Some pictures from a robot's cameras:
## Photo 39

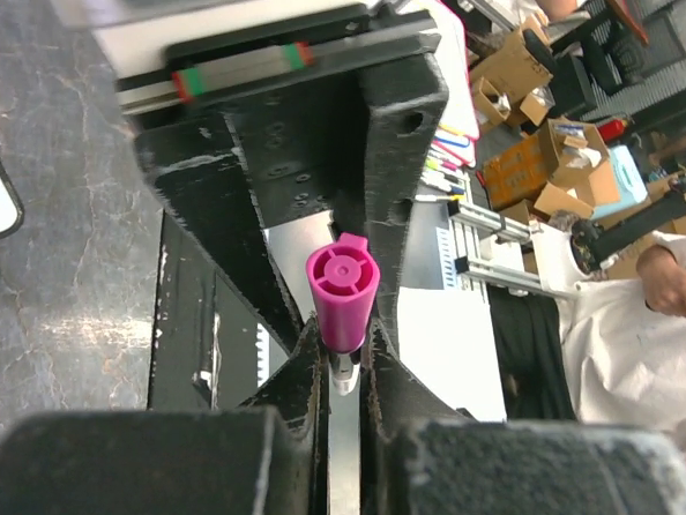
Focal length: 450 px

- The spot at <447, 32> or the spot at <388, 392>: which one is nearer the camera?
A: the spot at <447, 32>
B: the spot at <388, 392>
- B
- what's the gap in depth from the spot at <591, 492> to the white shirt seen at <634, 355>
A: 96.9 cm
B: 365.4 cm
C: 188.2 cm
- A
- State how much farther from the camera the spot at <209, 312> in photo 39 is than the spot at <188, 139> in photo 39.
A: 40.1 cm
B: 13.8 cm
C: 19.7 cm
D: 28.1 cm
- A
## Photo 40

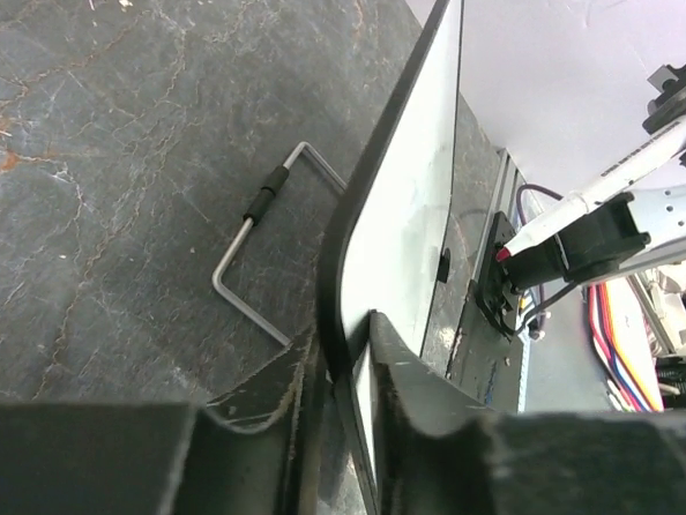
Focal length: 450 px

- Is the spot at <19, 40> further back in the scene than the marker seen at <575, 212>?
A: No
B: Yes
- B
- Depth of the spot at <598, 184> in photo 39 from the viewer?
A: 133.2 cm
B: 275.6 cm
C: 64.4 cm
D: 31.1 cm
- B
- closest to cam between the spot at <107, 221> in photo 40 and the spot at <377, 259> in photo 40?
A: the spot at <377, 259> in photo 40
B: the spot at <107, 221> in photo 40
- A
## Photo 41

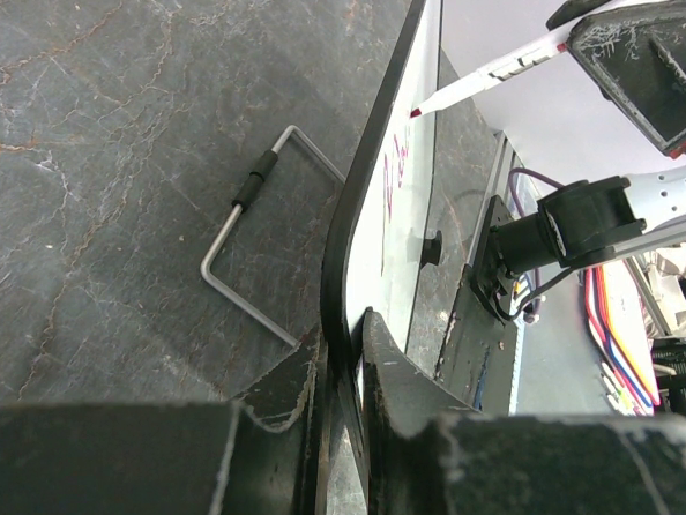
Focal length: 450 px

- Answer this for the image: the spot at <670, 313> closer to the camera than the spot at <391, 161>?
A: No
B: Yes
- A
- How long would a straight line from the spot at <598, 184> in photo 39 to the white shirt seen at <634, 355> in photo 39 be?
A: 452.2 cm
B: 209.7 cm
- B
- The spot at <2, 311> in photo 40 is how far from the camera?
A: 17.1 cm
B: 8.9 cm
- A
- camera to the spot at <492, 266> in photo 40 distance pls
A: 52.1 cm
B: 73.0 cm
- A
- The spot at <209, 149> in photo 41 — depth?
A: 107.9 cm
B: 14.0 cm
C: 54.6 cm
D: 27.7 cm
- D
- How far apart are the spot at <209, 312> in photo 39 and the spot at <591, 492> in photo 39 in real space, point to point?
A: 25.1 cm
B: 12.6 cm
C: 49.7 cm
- C
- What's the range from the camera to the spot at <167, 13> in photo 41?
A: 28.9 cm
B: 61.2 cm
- A
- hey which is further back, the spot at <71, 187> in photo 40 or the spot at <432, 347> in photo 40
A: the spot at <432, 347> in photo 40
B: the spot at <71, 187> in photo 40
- A
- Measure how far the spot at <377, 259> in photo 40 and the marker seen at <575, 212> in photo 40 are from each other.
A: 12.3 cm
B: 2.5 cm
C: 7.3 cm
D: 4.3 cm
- C
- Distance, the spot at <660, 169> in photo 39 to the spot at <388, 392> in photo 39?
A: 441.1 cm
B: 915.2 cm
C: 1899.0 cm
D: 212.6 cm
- A
